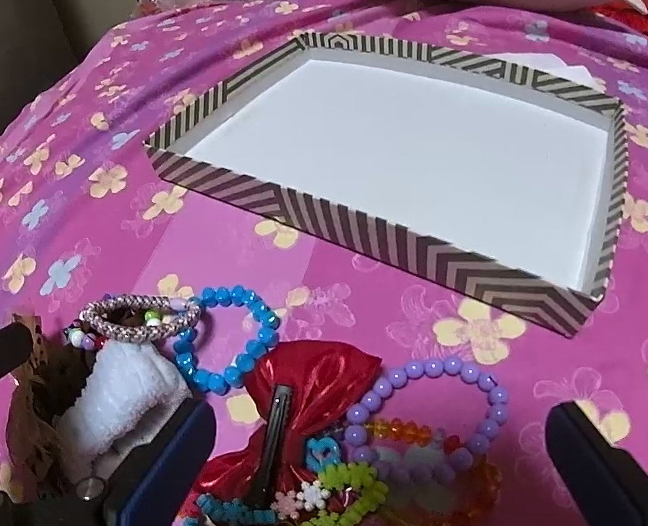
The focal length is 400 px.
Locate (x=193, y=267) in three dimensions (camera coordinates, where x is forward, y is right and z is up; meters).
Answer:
(0.250, -0.084, -0.002)

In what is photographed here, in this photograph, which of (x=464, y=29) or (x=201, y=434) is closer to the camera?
(x=201, y=434)

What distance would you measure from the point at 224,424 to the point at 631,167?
1.126 ft

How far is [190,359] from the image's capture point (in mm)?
201

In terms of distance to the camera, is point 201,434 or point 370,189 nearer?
point 201,434

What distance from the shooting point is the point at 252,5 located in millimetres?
676

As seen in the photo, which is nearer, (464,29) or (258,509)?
(258,509)

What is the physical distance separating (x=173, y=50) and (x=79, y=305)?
50.3cm

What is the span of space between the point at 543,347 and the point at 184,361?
0.19m

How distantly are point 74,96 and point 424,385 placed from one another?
706mm

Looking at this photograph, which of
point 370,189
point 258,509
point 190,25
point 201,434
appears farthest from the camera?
point 190,25

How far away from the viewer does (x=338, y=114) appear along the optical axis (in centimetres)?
33.0

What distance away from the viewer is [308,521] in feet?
0.44

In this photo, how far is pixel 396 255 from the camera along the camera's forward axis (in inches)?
8.26

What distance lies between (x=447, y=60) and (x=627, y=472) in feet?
1.18

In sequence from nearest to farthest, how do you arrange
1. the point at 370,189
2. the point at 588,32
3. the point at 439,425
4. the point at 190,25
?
the point at 439,425 → the point at 370,189 → the point at 588,32 → the point at 190,25

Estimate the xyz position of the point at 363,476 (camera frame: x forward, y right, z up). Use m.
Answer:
(0.142, 0.014, -0.084)

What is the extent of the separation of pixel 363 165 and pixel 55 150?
1.274 feet

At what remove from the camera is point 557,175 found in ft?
0.81

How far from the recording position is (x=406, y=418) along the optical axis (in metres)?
0.17

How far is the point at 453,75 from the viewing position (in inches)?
13.16

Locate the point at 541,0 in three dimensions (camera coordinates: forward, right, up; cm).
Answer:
(42.6, 29.5, 39.1)

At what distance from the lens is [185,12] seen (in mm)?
731
